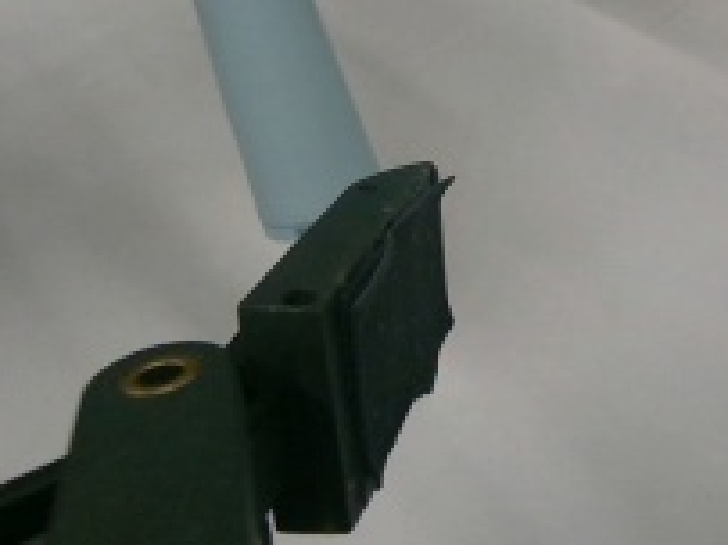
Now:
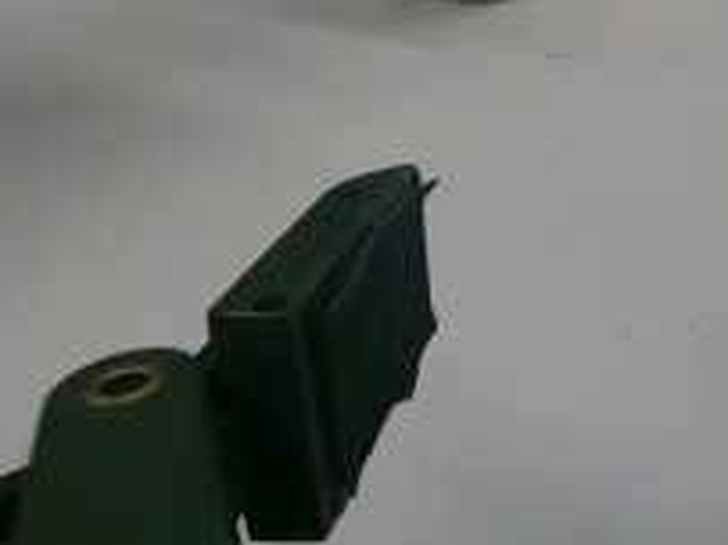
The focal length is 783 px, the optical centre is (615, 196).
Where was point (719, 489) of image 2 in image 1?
out of view
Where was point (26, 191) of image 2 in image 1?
[245, 194]
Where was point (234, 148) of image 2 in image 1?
[460, 170]
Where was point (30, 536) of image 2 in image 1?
on the gripper
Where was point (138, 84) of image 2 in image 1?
[343, 41]
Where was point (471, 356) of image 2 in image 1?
out of view
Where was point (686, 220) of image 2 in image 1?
out of view
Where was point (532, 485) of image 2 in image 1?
out of view
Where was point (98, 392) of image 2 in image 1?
on the gripper
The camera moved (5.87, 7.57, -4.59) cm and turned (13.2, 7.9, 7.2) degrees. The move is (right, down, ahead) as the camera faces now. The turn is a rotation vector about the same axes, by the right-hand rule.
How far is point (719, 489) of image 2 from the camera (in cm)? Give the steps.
Match in image 1: out of view, so can't triangulate
Estimated depth ≈ 15.7 cm
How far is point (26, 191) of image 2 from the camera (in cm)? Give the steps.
Match in image 1: (245, 194)
Lens distortion: small
Corrected for the turn = (245, 194) rotated by (-13.2, -7.9, -7.2) degrees = (101, 445)
Disparity in y = 445 − 191 = 254 px
Pixels from centre = 445 − 196 = 249 px
Depth = (focal length × move down − pixels from centre × move ahead) ÷ disparity = (783 × 7.57 − 249 × (-4.59)) ÷ 254 = (5927.31 − (-1142.91)) ÷ 254 = 7070.22 ÷ 254 = 27.8 cm
